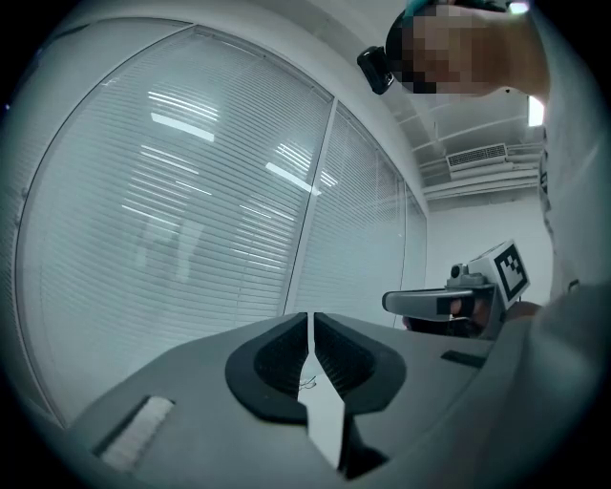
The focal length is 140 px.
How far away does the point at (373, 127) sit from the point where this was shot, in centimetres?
101.9
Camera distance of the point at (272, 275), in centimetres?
49.4
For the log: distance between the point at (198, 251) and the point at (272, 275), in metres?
0.252
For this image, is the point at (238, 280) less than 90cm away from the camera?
yes
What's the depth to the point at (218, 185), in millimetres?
392
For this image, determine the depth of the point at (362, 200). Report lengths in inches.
32.1
